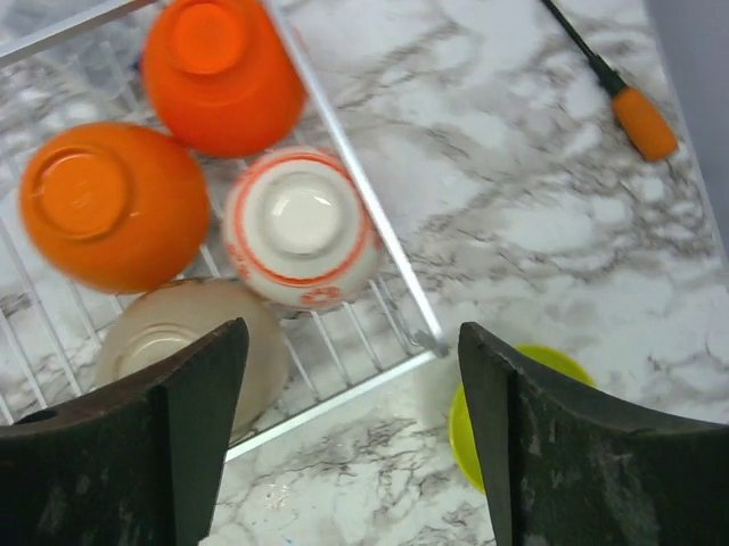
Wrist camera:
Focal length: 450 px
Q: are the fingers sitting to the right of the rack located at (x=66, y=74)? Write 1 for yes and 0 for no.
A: 1
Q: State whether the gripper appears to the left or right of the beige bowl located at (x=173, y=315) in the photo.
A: Right.
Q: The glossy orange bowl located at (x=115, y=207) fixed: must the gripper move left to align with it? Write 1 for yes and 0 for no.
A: 1
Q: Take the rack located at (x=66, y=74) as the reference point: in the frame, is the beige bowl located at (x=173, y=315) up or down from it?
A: Down.
